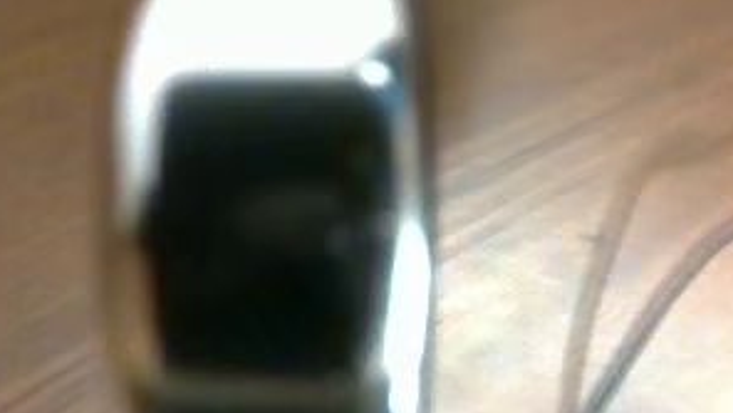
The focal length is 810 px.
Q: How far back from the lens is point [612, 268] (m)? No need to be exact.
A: approximately 0.35 m
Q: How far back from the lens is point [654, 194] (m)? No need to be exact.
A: approximately 0.36 m
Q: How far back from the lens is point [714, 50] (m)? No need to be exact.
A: approximately 0.37 m
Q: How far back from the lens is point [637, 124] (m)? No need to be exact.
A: approximately 0.35 m
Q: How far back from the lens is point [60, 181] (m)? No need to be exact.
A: approximately 0.20 m
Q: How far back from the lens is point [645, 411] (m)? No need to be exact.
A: approximately 0.38 m
